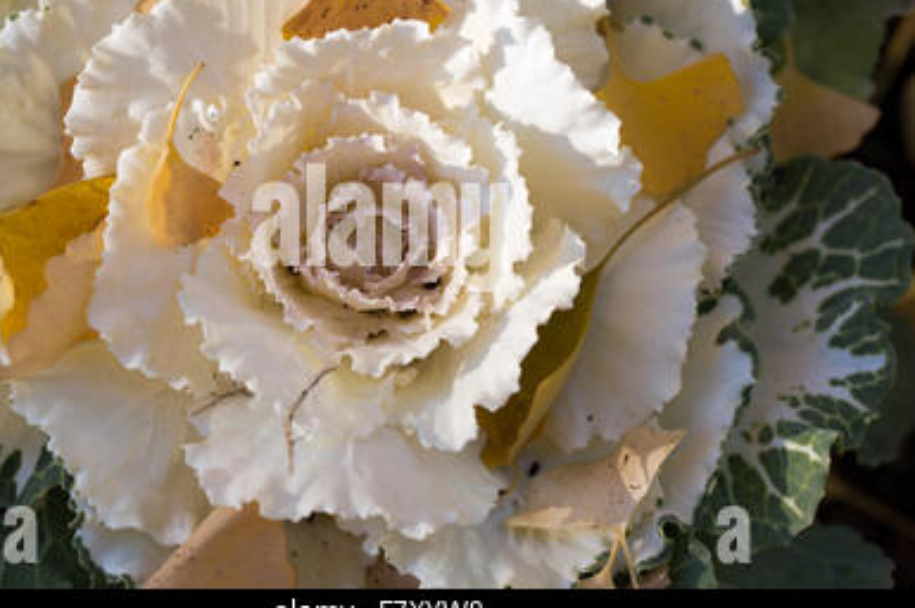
(1) Estimate the camera's range to the leaf stem located at 676,200.
Solution: 39.9 cm.
(2) How far from the camera would you say the cream colored leaf located at 229,554 is?
Solution: 40.5 cm.
(3) Say the depth of the green outer leaf located at 813,564.
Solution: 51.4 cm.
